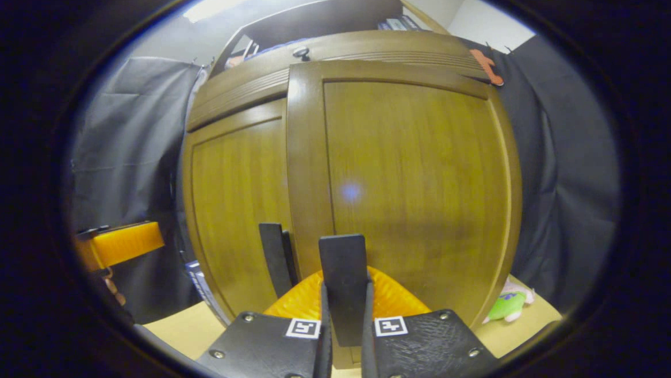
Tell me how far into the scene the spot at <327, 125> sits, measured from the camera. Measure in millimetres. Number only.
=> 171
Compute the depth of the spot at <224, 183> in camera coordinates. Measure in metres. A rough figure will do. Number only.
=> 0.25
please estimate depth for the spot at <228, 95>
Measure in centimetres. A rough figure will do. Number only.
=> 25
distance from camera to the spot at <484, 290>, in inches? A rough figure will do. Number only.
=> 6
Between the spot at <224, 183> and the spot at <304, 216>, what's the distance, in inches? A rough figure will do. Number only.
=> 7
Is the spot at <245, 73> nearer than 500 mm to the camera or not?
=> yep
